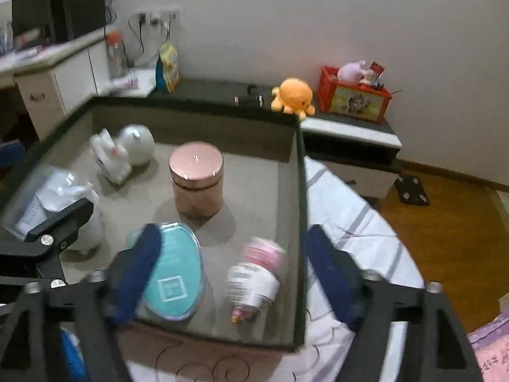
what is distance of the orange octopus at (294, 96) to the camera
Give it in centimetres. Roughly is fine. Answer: About 91 cm from the camera.
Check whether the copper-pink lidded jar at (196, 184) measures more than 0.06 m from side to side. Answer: no
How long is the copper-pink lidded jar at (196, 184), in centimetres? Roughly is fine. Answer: Looks like 7 cm.
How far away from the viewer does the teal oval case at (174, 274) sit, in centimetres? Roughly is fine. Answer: I'd say 14 cm.
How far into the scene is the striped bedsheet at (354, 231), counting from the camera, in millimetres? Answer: Depth: 207 mm.
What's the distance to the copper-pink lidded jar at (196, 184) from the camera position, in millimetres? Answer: Maybe 184 mm.
